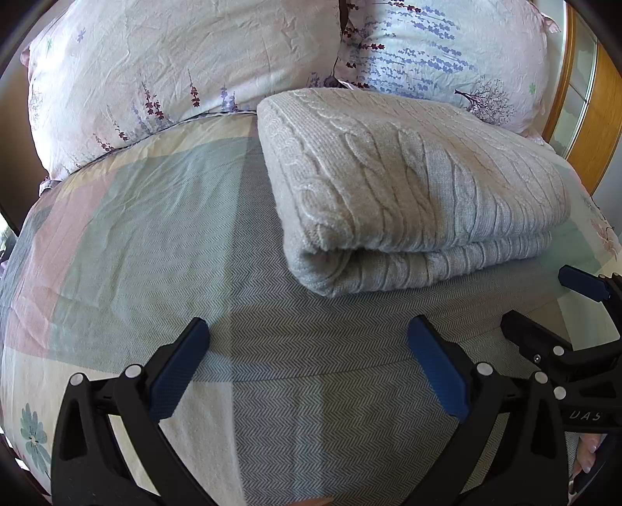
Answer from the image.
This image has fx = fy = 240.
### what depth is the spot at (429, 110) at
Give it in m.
0.174 meters

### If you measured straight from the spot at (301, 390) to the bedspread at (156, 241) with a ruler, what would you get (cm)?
13.5 centimeters

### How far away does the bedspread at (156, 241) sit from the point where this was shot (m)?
0.144 meters

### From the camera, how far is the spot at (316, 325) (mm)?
113 millimeters

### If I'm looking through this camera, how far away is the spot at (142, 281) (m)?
0.125 meters

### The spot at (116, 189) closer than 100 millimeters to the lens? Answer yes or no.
no

